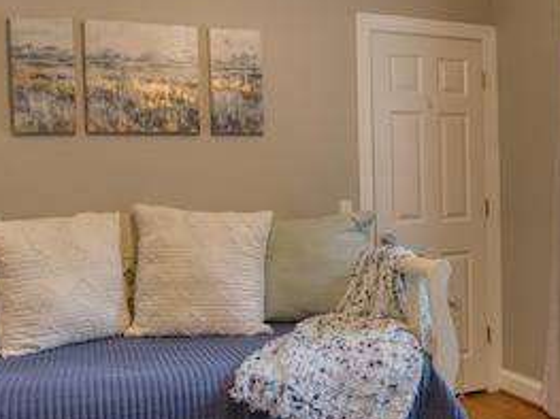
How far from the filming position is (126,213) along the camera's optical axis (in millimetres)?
2595

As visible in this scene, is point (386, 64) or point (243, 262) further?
point (386, 64)

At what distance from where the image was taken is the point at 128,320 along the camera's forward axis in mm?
2307

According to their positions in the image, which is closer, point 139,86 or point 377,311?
point 377,311

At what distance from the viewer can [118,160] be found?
8.70ft

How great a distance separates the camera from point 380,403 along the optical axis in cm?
177

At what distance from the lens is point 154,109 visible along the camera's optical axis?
267 cm

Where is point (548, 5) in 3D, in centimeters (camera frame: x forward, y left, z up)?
(272, -124, 94)

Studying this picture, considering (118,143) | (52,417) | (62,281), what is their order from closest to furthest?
(52,417), (62,281), (118,143)

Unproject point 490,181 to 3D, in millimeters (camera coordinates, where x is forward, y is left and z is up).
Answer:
(3081, -1102, 142)

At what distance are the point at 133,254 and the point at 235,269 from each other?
1.51 feet

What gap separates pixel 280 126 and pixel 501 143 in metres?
1.16

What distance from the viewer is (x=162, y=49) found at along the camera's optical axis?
2674mm

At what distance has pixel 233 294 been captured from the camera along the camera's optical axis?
7.30ft

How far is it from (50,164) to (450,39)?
1.97m

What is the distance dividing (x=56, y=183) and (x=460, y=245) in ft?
6.24

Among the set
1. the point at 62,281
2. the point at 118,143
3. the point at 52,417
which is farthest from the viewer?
the point at 118,143

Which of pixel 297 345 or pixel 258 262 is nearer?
pixel 297 345

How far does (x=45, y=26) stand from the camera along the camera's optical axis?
101 inches

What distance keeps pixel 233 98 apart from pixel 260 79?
0.51ft

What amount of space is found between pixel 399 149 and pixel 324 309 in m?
0.99

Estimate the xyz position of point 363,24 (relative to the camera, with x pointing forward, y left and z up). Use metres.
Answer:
(2.93, -0.41, 0.89)

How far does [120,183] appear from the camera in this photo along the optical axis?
265 cm
